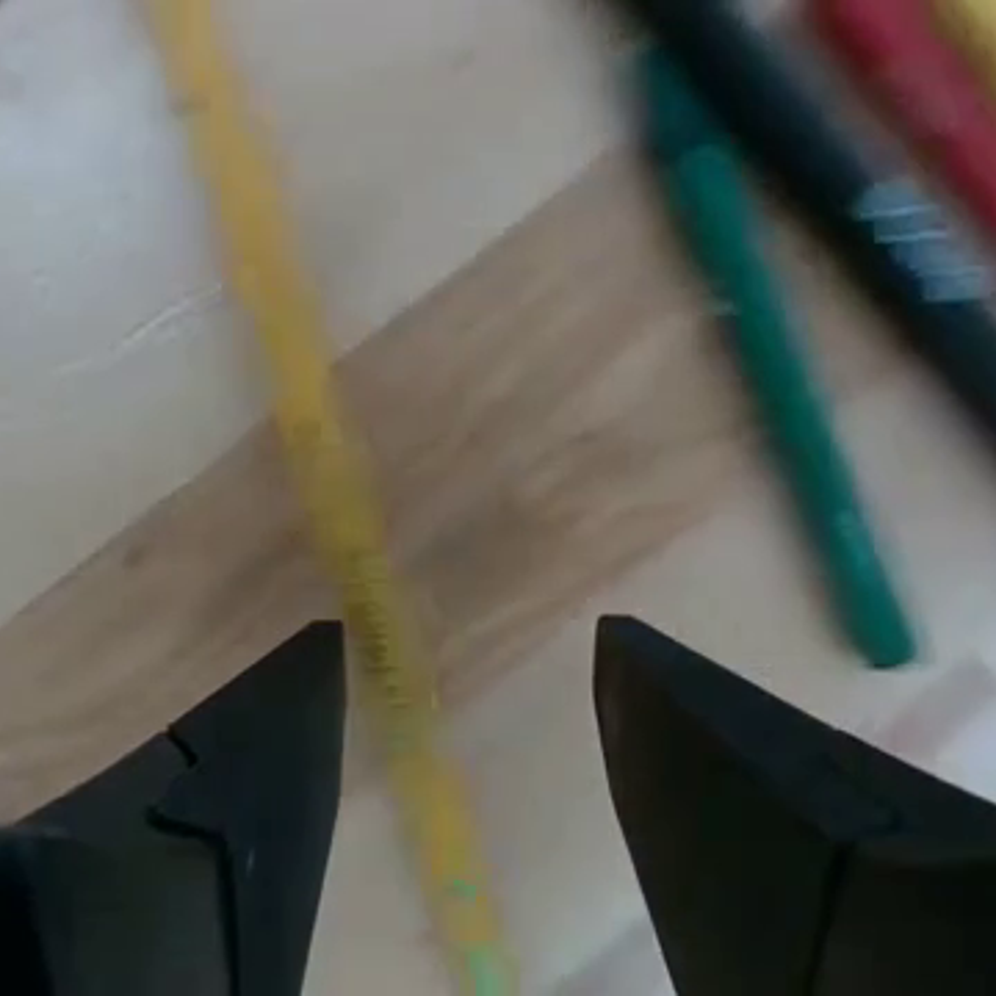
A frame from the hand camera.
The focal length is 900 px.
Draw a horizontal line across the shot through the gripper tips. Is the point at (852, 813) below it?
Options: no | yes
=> yes
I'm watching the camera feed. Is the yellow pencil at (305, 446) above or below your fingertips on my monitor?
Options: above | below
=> above
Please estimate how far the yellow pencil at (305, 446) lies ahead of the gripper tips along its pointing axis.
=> 1.0 centimeters
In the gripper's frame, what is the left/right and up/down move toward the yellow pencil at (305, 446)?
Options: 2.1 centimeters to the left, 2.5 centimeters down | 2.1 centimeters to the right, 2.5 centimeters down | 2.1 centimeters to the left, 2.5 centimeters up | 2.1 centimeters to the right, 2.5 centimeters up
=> 2.1 centimeters to the left, 2.5 centimeters up
